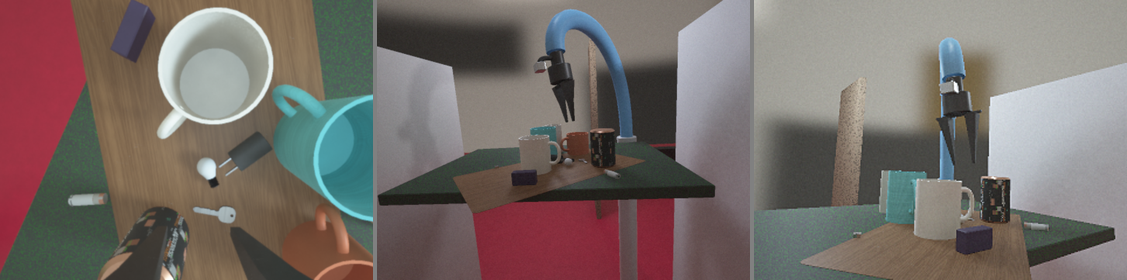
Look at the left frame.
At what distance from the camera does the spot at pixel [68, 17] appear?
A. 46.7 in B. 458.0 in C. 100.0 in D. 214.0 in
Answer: A
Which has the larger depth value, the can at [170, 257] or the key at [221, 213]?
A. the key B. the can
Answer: A
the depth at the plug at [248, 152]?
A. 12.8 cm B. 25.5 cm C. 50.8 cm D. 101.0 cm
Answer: B
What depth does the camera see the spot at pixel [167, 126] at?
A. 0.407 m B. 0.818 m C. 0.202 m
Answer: C
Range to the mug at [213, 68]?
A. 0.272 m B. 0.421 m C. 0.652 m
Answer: A
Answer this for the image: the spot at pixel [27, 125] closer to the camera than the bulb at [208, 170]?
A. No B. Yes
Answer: A
